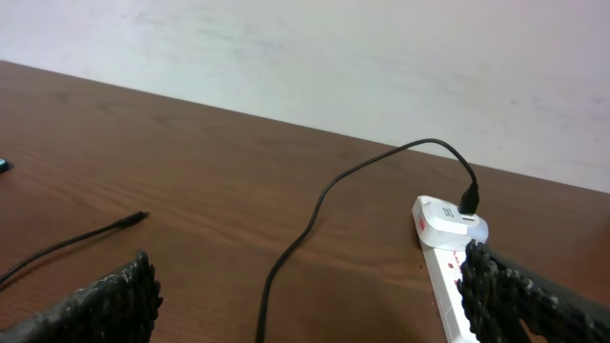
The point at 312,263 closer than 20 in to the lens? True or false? True.
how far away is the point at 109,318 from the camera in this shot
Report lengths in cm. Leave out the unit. 7.4
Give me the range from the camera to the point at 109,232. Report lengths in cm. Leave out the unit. 31.2
